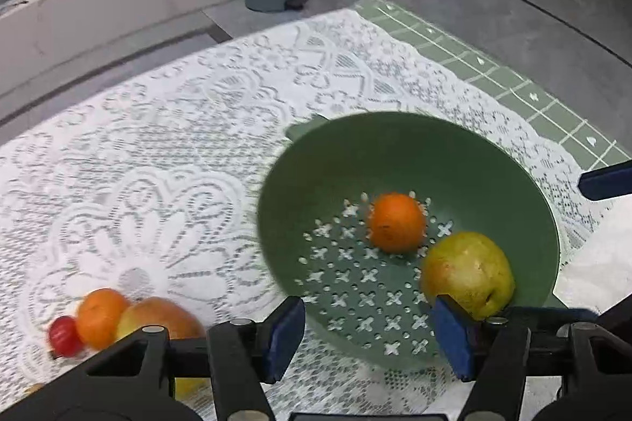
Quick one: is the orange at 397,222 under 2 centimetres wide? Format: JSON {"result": false}
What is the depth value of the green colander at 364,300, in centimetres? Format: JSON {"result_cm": 29.9}
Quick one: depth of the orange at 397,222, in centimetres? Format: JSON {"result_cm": 29.6}
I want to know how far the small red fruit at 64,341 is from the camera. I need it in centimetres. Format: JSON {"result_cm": 22.1}
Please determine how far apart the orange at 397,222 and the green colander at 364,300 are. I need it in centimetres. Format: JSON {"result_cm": 6.4}
